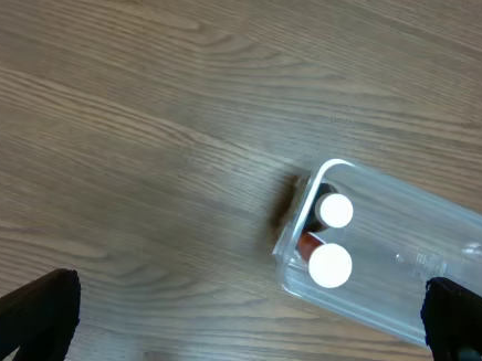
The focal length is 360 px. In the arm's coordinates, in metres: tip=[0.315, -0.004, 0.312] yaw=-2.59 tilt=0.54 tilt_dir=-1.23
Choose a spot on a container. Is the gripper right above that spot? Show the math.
Container: at (415, 239)
Going straight down, the gripper lands at: (214, 212)
Error right in the image: about 0.245 m
Error up in the image: about -0.032 m
Image right, in the arm's axes = (cos(yaw), sin(yaw)) = (cos(-2.59), sin(-2.59)) = (-0.852, -0.524)
Image up, in the arm's axes = (-sin(yaw), cos(yaw)) = (0.524, -0.852)
Move = error right * image right + error up * image up = 0.245 * (-0.852, -0.524) + (-0.032) * (0.524, -0.852) = (-0.226, -0.101) m
Target = tip + move = (0.315, -0.004) + (-0.226, -0.101) = (0.089, -0.105) m
Distance to move = sqrt((-0.226)^2 + (-0.101)^2) = 0.248 m
Lined up (within 0.02 m)? 0.248 >= 0.02, so no
